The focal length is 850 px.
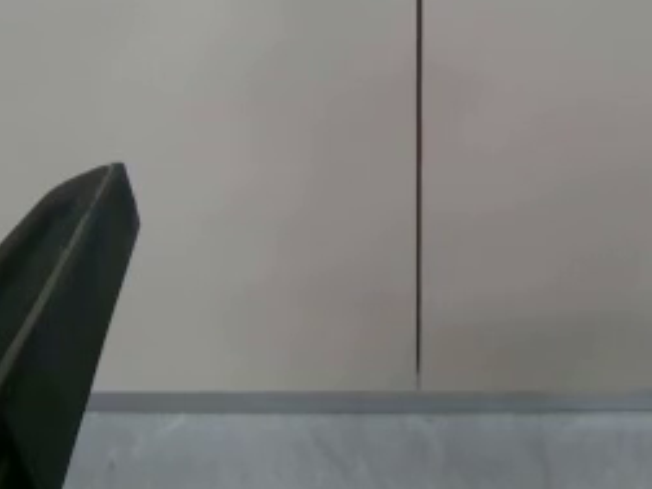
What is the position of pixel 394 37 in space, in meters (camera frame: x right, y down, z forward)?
(0.039, -0.119, 0.479)

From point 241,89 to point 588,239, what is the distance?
269 mm

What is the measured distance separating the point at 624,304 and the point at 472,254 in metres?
0.137

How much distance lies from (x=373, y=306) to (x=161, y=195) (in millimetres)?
188

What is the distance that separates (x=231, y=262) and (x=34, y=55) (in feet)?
0.669

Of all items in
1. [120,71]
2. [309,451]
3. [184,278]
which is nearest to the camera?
[120,71]

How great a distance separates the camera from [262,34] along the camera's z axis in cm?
48.3

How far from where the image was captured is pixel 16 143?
1.808 ft

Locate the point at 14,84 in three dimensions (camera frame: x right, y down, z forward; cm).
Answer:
(-18.7, -9.7, 51.6)

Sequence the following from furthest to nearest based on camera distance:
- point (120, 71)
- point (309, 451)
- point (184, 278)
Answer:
point (309, 451)
point (184, 278)
point (120, 71)

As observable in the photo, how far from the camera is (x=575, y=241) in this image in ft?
1.960

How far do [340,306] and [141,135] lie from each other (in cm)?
21.2

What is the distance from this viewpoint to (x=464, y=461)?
0.836 metres

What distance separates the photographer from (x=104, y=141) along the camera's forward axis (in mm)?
545

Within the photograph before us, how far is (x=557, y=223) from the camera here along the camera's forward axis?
0.585m

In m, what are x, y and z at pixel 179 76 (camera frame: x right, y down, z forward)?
(-0.087, -0.101, 0.507)

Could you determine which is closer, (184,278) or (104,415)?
(184,278)

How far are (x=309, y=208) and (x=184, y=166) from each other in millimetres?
88

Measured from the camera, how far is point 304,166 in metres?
0.556

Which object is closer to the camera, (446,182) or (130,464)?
(446,182)

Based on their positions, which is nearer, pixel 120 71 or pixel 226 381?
pixel 120 71

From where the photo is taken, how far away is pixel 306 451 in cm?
85.8

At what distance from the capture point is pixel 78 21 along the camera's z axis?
1.580 feet
